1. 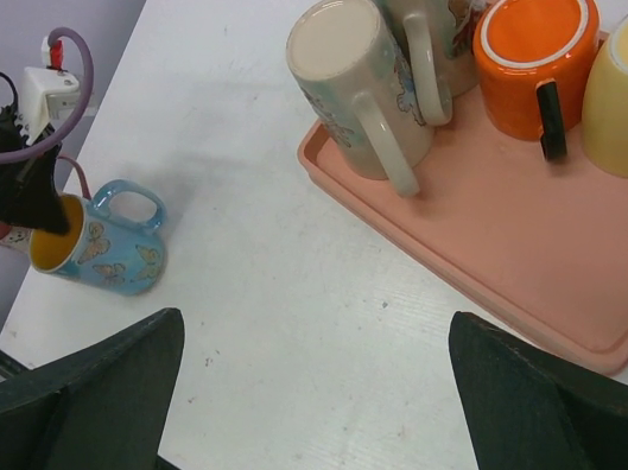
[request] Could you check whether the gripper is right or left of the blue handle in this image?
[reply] right
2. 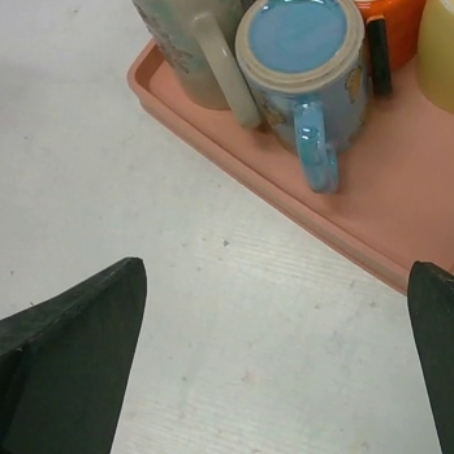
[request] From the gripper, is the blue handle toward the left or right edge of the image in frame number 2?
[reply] right
